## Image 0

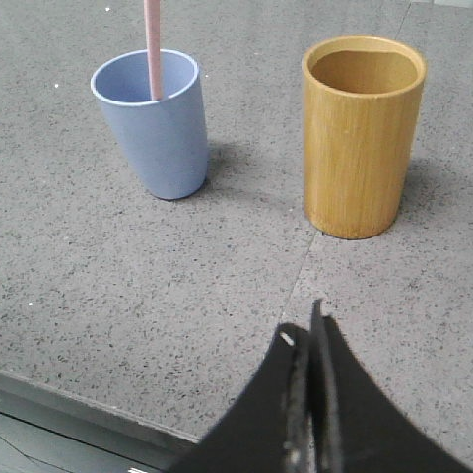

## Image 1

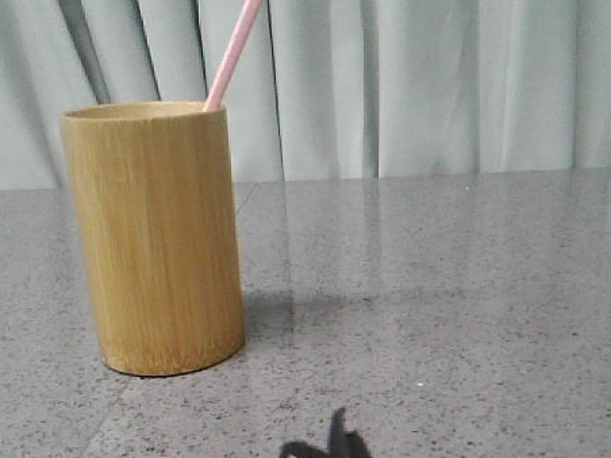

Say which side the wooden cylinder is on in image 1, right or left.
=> left
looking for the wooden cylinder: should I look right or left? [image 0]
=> right
